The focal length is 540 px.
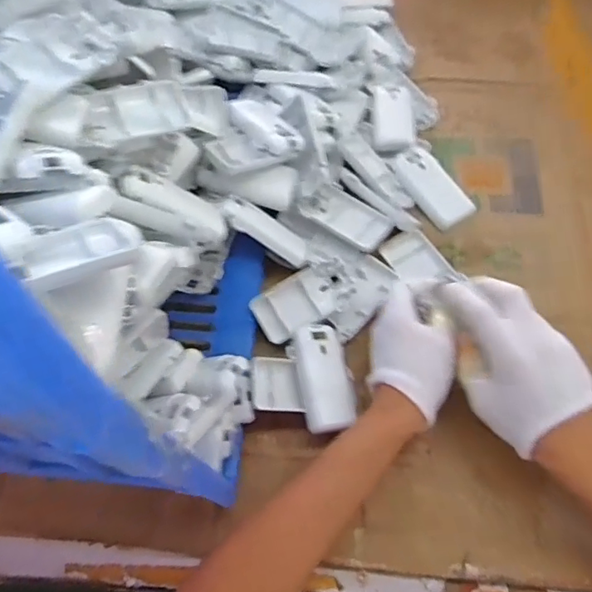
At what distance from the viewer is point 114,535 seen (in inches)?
16.65

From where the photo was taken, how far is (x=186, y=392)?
0.397 metres

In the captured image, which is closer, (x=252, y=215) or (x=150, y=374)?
(x=150, y=374)

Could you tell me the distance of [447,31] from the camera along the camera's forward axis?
0.704m

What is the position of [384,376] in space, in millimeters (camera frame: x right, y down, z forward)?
(70, 65, 430)

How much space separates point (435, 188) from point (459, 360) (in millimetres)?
204

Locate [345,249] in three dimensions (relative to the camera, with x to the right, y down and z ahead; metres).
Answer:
(0.049, -0.045, 0.532)

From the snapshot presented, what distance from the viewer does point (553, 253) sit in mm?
532

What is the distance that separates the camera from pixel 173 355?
15.87 inches

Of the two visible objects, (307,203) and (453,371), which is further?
(307,203)

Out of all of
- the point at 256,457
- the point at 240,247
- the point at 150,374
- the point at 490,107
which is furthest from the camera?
the point at 490,107

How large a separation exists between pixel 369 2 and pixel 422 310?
42.7cm

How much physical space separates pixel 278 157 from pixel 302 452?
0.875ft

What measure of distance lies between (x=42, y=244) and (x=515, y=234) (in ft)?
1.481

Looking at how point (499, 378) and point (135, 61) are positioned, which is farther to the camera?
point (135, 61)

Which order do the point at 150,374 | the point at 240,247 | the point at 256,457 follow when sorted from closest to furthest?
the point at 150,374 < the point at 256,457 < the point at 240,247

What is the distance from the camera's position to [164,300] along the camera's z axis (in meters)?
0.492

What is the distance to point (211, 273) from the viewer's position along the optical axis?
49.3 cm

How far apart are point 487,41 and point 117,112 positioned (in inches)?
19.22

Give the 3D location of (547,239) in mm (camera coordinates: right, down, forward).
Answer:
(247, -55, 542)

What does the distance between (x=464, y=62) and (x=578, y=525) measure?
526 mm

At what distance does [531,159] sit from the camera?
583 mm

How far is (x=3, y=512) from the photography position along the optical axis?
1.421 ft
